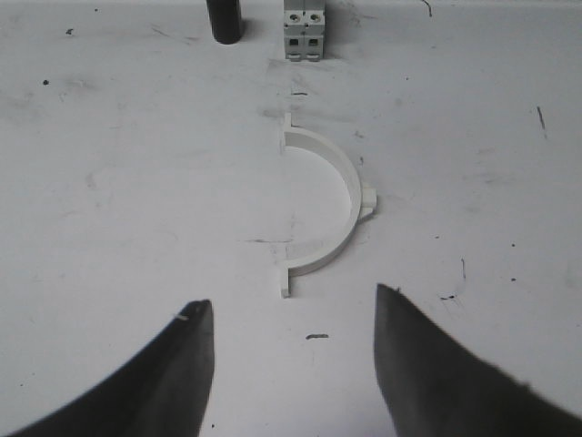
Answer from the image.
Operator: Which is nearer in depth, pixel <420, 179> or pixel <274, 40>?
Robot: pixel <420, 179>
Operator: How far from the camera would you say pixel <324, 246> is?
Robot: approx. 347 millimetres
Operator: farther from camera: pixel <353, 254> or pixel <525, 54>?
Robot: pixel <525, 54>
